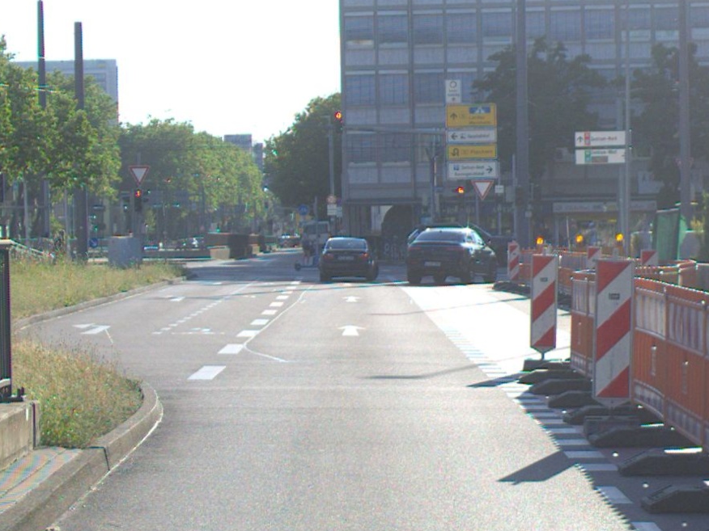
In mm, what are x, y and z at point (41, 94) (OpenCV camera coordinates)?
(-8137, -4424, 72183)

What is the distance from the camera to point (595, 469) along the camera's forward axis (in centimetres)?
1772

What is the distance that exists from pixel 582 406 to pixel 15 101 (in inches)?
1561

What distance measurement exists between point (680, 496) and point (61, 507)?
11.4 feet

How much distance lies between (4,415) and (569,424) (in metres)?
6.40

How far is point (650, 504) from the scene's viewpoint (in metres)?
15.6

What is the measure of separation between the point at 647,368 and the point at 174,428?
3675mm

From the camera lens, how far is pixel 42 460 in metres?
16.4

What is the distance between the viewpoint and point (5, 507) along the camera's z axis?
45.2 ft

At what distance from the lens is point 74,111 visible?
237 feet

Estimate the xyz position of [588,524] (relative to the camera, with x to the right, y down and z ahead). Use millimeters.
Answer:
(1232, 1350, 14567)

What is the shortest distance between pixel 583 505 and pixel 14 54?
48.2 m

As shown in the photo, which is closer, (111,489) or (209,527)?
(209,527)

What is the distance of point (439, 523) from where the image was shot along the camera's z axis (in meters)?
14.6

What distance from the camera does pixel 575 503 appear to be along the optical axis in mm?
15665

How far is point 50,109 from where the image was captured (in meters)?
71.4

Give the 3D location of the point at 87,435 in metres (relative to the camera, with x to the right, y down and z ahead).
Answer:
(-1.73, 1.09, 17.92)

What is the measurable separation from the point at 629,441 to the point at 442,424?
1878 mm

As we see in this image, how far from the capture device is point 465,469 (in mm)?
17843
